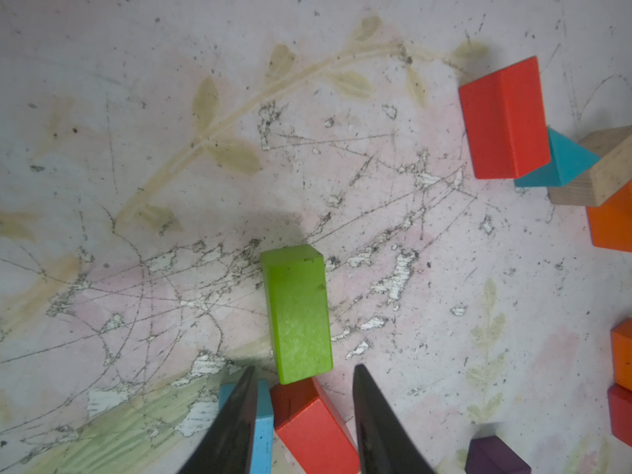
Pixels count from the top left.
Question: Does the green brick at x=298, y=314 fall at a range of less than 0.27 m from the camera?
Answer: yep

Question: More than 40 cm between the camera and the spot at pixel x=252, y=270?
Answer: nope

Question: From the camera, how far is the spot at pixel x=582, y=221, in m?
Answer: approx. 0.234 m

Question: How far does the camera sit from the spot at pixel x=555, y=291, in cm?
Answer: approx. 23.7 cm

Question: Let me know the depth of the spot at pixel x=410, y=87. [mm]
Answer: approx. 167 mm

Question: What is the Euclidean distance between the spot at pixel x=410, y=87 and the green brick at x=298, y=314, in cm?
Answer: approx. 14.5 cm

